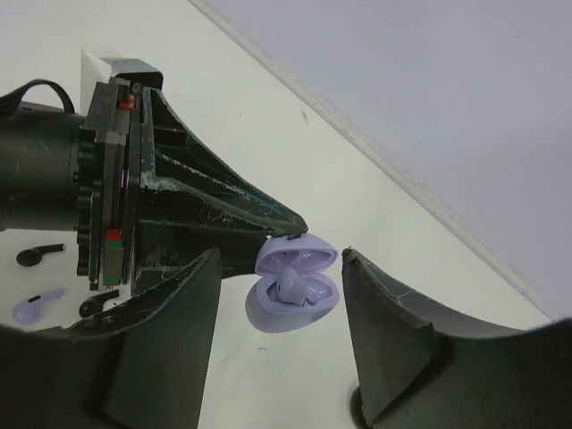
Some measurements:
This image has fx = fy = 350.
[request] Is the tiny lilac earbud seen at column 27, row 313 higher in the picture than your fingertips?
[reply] no
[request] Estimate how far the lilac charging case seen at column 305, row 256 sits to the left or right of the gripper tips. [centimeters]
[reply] 1.1 centimeters right
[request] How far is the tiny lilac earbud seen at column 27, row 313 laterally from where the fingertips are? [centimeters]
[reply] 17.8 centimeters left
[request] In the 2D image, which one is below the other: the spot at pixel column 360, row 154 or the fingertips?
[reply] the fingertips
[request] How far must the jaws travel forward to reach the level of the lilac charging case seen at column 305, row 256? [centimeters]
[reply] 1.2 centimeters
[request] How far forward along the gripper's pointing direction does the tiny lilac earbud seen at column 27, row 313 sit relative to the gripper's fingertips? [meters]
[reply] 0.018 meters
